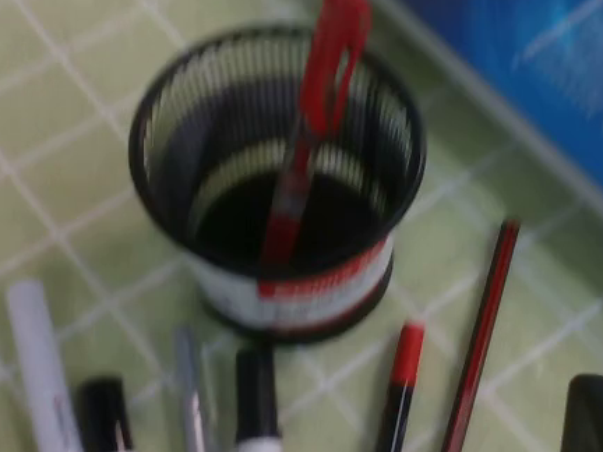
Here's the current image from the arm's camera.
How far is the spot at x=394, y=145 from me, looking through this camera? 28.2 centimetres.
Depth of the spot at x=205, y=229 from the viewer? 33.2 centimetres.
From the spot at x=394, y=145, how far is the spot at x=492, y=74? 8.8 centimetres.
